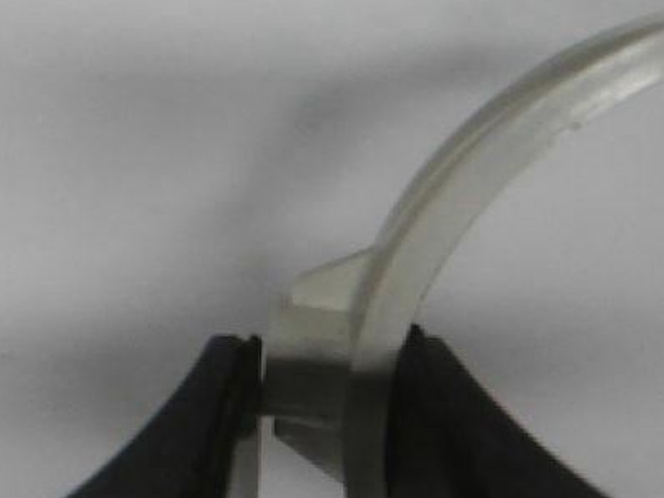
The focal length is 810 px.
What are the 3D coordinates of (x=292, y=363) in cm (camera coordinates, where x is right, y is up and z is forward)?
(-0.6, -1.7, 12.5)

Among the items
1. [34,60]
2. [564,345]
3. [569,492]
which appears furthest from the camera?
[564,345]

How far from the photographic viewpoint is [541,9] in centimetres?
21.8

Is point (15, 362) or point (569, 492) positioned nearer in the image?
point (569, 492)

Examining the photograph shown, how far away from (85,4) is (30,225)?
56 millimetres

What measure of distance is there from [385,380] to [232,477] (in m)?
0.030

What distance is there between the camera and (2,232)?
0.655 feet

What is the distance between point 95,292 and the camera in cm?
20.6

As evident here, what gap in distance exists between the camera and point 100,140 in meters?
0.201

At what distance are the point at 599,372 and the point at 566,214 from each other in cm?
4.6

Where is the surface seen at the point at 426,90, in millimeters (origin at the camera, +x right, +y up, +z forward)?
(25, 42, 215)

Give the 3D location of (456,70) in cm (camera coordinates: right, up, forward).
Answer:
(3.3, 4.7, 21.6)

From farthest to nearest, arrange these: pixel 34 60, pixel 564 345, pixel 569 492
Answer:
pixel 564 345 > pixel 34 60 > pixel 569 492

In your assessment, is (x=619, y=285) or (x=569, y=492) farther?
(x=619, y=285)

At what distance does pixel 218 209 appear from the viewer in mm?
209

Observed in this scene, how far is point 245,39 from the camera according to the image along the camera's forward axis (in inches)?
8.05

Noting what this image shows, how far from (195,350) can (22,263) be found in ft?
0.158

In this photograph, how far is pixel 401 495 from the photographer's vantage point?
11.3 centimetres

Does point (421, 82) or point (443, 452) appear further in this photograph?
point (421, 82)

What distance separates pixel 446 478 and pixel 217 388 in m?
0.033

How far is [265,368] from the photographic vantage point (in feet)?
0.413

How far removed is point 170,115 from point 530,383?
12.2 cm

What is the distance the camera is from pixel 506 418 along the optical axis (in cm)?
9.8
